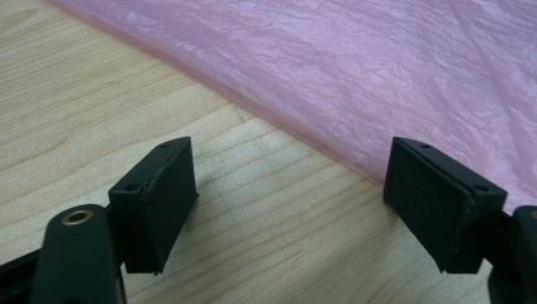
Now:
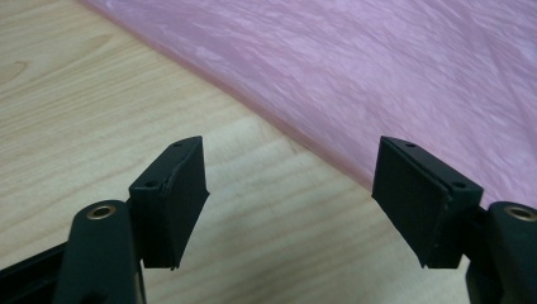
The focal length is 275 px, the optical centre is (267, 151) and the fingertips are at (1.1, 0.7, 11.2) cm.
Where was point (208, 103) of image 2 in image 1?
[145, 74]
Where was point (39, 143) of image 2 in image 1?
out of view
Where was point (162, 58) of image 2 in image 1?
[95, 32]
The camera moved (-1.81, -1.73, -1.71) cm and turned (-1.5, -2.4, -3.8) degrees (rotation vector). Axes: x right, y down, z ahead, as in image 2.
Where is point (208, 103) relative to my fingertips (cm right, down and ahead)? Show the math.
Match in image 1: (145, 74)
Lens distortion: small
With the camera's turn undone = (145, 74) rotated by (1.5, 2.4, 3.8) degrees = (163, 60)
Parallax in x = 163 - 208 = -45 px
Pixels from centre = 163 - 267 = -104 px
Depth = (focal length · move right - pixels from centre · move ahead) / parallax = (275 · (-1.81) - (-104) · (-1.71)) / (-45) = (-497.75 - 177.84) / (-45) = -675.59 / (-45) = 15.0 cm
Right of the camera = (x - centre x) · depth / focal length = (208 - 267) · 15.0 / 275 = -3.2 cm
Down from the camera = (y - centre y) · depth / focal length = (103 - 151) · 15.0 / 275 = -2.6 cm
From the fingertips = (right, down, depth) - fingertips = (-3.2, -2.6, 15.0) - (1.1, 0.7, 11.2) = (-4.3, -3.3, 3.8) cm
Between the fingers? no
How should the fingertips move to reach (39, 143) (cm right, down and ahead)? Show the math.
Match in image 1: out of view, so can't triangulate
Estimated depth ≈ 13.8 cm
Right of the camera = (x - centre x) · depth / focal length = (39 - 267) · 13.8 / 275 = -11.4 cm
Down from the camera = (y - centre y) · depth / focal length = (143 - 151) · 13.8 / 275 = -0.4 cm
From the fingertips = (right, down, depth) - fingertips = (-11.4, -0.4, 13.8) - (1.1, 0.7, 11.2) = (-12.5, -1.1, 2.6) cm
Between the fingers? no
